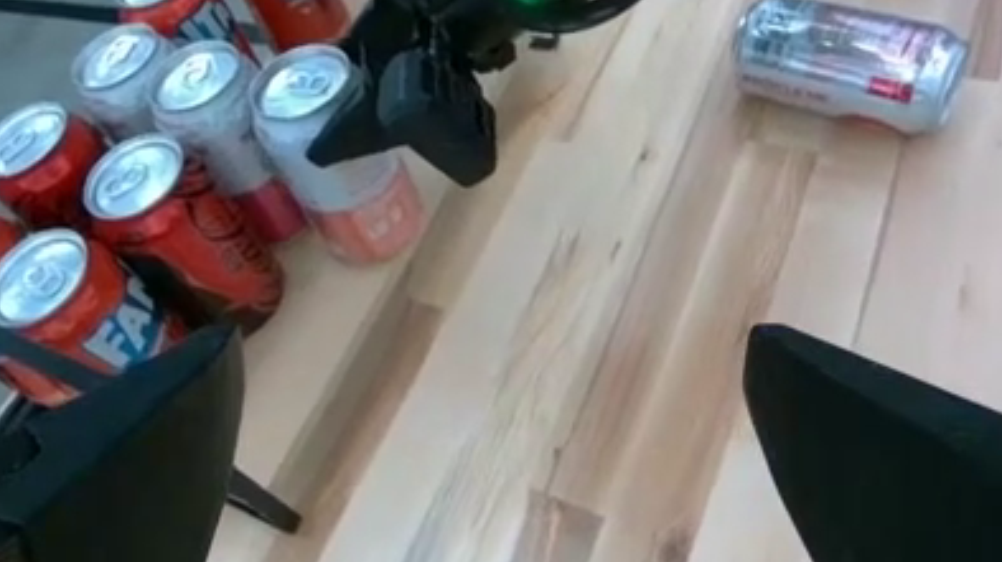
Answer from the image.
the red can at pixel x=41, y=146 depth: 44.4 cm
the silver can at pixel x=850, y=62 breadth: 6.2 cm
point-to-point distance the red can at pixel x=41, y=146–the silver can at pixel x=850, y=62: 46.0 cm
